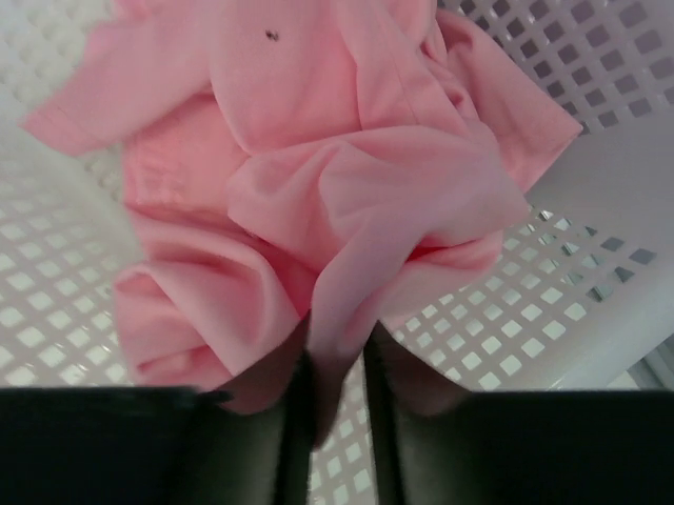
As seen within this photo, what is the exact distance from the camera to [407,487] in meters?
0.066

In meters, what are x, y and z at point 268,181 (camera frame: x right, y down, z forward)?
(-0.030, -0.030, 0.158)

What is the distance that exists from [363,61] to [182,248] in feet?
0.355

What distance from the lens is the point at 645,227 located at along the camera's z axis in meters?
0.153

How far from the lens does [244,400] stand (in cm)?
7.2

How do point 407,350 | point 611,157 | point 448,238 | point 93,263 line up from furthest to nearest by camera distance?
point 93,263 > point 611,157 > point 448,238 > point 407,350

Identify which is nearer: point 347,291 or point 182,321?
point 347,291

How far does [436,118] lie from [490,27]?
0.183 feet

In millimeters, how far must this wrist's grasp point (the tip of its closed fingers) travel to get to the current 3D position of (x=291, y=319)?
28

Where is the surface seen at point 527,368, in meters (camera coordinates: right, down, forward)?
(0.065, 0.039, 0.147)

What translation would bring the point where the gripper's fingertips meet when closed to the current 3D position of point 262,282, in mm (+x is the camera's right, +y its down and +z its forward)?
(-33, -8, 22)

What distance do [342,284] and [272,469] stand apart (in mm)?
63

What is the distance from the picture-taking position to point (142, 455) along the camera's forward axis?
3.2 centimetres

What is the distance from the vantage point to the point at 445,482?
0.052 metres

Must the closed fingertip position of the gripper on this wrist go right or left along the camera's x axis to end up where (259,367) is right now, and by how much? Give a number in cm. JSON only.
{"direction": "left", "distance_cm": 1.8}

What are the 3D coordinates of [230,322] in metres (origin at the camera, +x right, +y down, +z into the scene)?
(-0.046, 0.025, 0.165)

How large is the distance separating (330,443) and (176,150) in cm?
14.7

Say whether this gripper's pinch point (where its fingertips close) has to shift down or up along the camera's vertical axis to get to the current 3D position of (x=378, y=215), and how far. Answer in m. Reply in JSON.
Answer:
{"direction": "up", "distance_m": 0.032}

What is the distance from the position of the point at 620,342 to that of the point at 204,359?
0.157m

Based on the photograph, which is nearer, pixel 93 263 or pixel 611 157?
pixel 611 157

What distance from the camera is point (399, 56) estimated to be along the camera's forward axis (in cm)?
15.7

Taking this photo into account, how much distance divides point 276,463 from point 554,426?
51mm

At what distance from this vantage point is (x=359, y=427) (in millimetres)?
178

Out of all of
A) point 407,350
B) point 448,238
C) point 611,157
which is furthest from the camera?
point 611,157

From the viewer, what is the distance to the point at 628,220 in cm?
16.0

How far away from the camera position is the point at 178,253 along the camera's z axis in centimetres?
18.3
